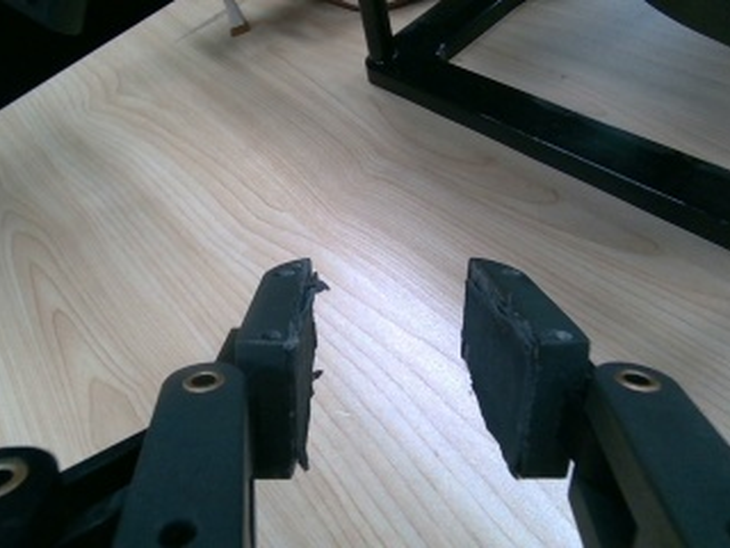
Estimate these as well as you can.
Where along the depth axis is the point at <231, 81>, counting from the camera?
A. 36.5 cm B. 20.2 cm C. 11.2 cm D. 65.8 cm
A

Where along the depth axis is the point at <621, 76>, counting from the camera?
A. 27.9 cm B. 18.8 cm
A

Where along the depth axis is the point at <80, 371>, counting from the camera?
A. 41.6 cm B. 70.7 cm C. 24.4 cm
C

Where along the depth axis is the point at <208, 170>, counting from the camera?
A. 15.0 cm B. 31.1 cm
B

